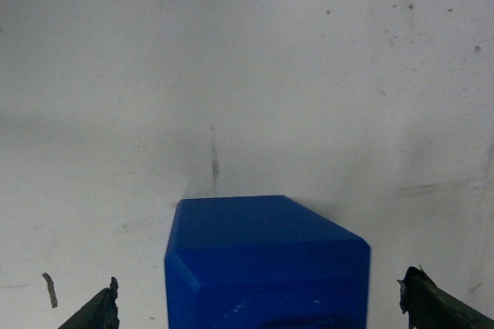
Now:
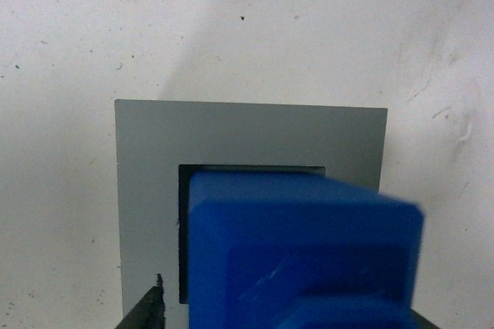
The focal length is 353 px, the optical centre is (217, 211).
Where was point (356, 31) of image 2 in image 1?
out of view
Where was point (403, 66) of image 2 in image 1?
out of view
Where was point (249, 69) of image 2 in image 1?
out of view
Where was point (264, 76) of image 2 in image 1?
out of view
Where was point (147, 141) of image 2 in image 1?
out of view
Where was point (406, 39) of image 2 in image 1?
out of view
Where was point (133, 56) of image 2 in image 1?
out of view
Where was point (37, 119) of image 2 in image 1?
out of view
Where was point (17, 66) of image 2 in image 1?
out of view
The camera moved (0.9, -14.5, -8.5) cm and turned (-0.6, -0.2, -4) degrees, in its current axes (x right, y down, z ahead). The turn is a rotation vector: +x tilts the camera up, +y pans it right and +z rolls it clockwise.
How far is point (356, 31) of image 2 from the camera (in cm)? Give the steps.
In image 1: out of view, so can't triangulate
Depth ≈ 19.0 cm
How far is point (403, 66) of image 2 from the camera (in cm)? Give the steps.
In image 1: out of view, so can't triangulate
Depth ≈ 19.5 cm
